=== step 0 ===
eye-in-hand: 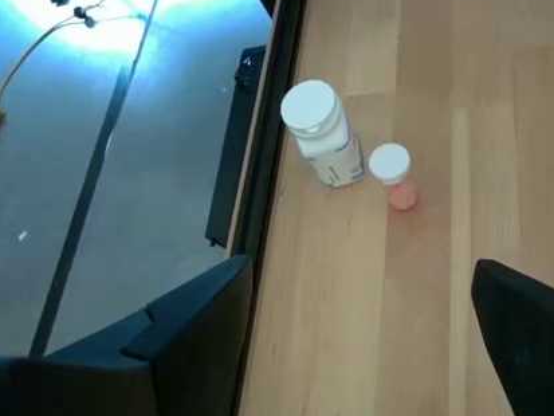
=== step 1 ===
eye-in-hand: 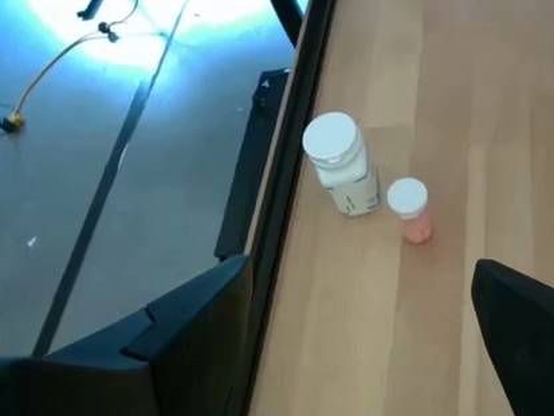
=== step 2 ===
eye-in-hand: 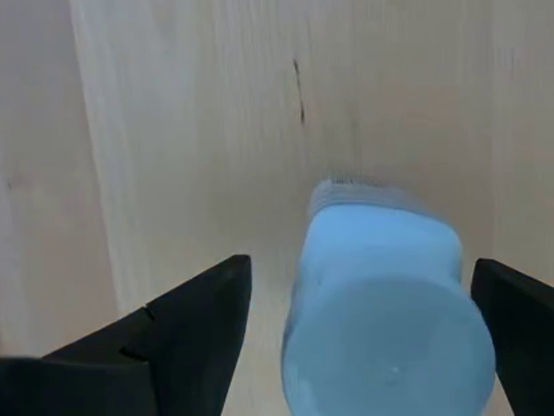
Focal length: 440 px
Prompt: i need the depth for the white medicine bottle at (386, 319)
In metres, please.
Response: 0.072

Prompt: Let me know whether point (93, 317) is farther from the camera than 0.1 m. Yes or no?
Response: Yes.

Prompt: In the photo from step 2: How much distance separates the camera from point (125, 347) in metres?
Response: 0.065

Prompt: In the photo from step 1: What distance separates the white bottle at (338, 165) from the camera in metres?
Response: 0.296

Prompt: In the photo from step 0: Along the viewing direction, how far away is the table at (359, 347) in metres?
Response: 0.299

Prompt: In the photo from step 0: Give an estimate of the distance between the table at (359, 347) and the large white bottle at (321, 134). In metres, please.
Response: 0.149

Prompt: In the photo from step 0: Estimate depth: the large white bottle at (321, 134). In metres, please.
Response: 0.291

